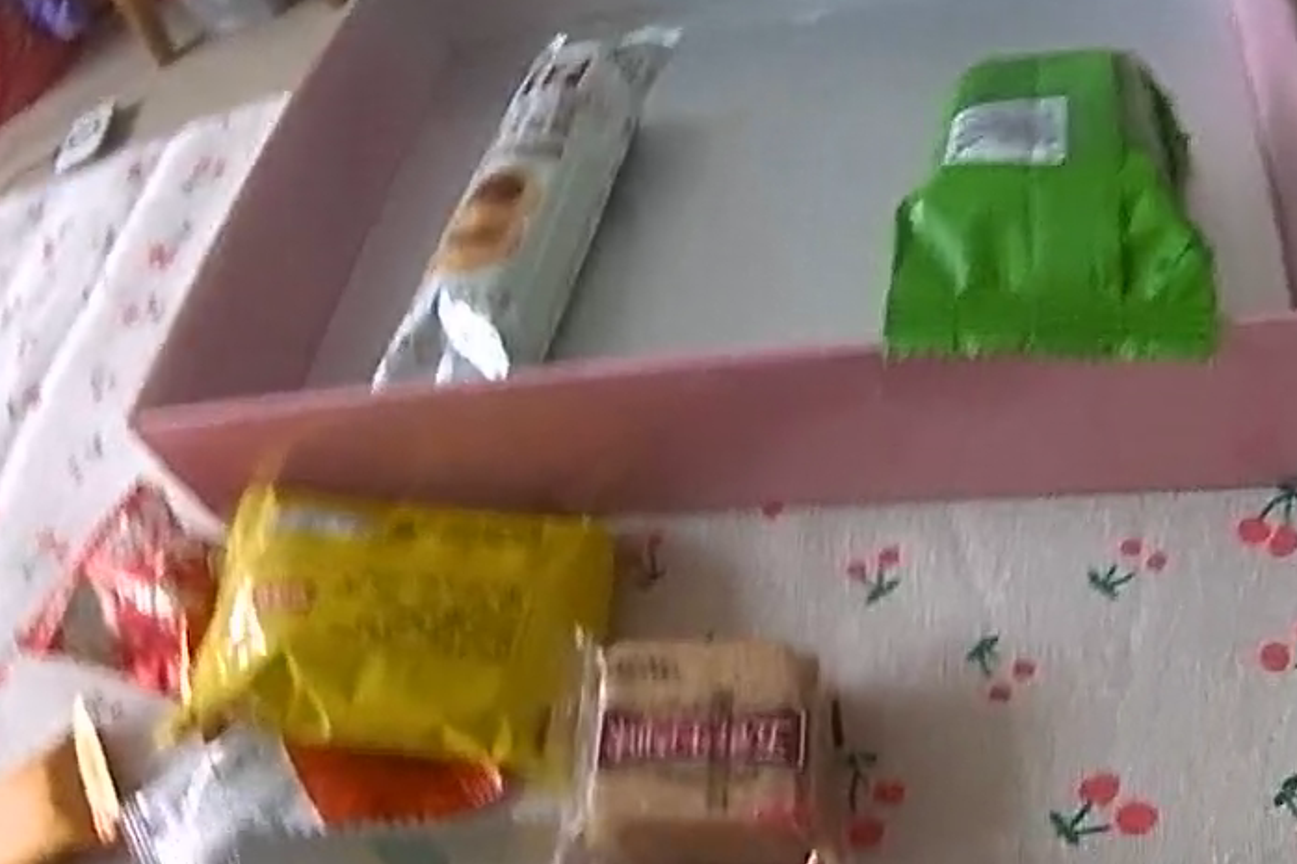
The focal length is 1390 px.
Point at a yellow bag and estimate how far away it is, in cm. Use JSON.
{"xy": [406, 625], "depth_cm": 25.5}
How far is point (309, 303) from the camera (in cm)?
34.8
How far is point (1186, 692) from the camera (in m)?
0.230
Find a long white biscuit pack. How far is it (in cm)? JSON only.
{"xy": [526, 216], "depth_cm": 30.9}
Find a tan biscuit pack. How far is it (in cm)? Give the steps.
Pixel: (712, 755)
Edges: (588, 756), (825, 756)
Span in the image = 825 - 588 = 237 px
Physical span ≈ 4.1 cm
Depth = focal length · physical span / span in the image = 1390 · 4.1 / 237 = 24.0 cm
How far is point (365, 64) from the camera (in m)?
0.374
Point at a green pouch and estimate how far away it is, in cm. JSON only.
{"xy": [1047, 225], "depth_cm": 22.3}
